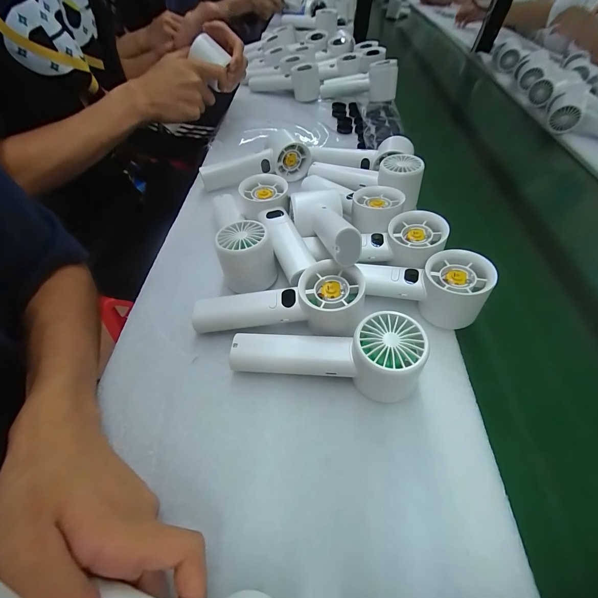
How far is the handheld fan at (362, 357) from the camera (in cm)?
24.1
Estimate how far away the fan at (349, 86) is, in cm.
65.8
